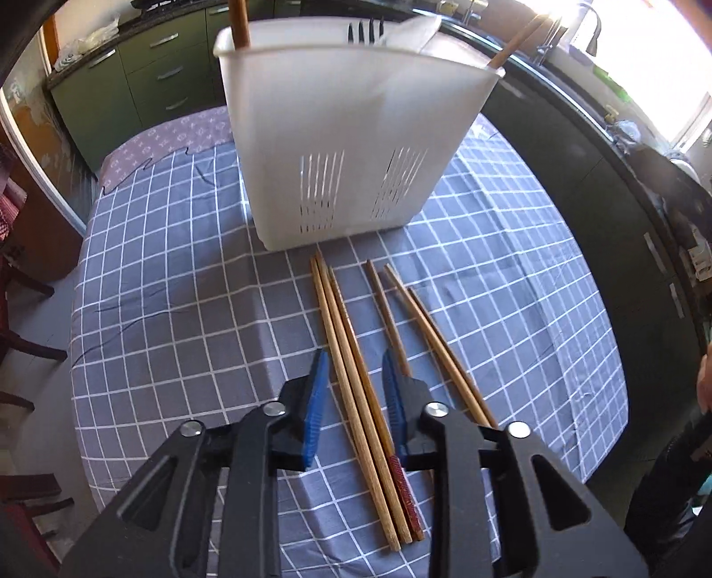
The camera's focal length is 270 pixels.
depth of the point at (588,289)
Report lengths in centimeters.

26.1

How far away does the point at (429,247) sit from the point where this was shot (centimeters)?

23.5

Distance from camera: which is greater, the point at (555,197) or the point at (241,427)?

point at (555,197)

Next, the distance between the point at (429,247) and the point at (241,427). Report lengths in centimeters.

21.0

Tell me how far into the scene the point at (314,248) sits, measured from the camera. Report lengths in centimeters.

21.7

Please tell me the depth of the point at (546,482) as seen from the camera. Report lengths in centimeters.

4.6

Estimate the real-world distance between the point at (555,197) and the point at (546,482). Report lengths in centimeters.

86.1

